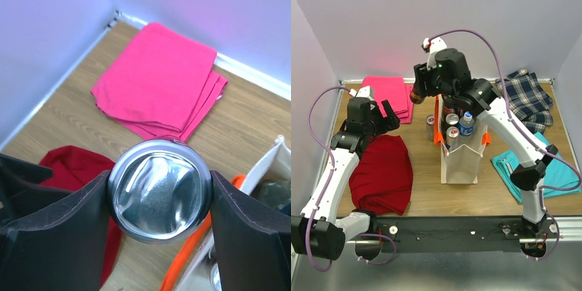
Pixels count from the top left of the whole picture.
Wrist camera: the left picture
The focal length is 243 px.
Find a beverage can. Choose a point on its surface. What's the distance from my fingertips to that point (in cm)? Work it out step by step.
Where the fingertips would meet: pixel (160, 176), depth ≈ 14.9 cm
Beverage can: pixel (160, 197), depth ≈ 12.1 cm
Ahead = object depth - fingertip depth = 12.1 - 14.9 = -2.8 cm
Right of the fingertips ≈ 0.1 cm
Down from the fingertips ≈ 0.7 cm
Straight-line distance = sqrt(ahead^2 + right^2 + down^2) = sqrt((-2.8)^2 + 0.1^2 + 0.7^2) = 2.9 cm
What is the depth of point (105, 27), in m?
0.724
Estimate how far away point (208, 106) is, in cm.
55.6
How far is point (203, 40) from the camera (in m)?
0.621
